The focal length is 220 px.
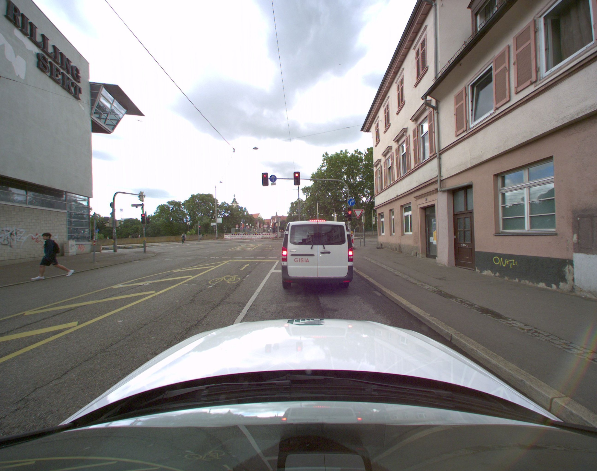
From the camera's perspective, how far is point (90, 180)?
1794cm

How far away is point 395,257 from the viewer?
11860 millimetres

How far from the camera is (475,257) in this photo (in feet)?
25.3

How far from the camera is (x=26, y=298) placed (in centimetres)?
564

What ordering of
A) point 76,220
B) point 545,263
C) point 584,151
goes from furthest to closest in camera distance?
point 76,220, point 545,263, point 584,151

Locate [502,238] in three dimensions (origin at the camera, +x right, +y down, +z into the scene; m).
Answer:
(5.90, 0.12, 6.59)

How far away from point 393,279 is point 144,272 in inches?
368

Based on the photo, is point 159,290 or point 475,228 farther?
point 475,228

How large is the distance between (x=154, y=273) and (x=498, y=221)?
479 inches

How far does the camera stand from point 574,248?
4839 millimetres

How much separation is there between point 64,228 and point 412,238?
24174 mm

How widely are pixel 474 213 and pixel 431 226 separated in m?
3.80

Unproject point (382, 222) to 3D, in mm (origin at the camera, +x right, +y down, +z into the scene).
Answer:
(6764, -991, 18852)

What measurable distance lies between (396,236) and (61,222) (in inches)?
948

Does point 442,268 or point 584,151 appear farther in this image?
point 442,268

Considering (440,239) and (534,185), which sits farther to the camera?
(440,239)

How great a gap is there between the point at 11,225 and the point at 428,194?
902 inches

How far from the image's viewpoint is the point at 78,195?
1681 centimetres

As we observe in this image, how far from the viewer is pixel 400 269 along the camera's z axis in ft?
28.3

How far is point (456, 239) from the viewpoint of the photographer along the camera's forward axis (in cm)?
894

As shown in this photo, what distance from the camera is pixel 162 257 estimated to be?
50.9ft

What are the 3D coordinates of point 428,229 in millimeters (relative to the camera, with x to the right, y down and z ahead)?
(6129, -226, 10857)

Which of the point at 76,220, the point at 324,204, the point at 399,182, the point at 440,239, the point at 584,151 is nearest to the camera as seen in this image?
the point at 584,151
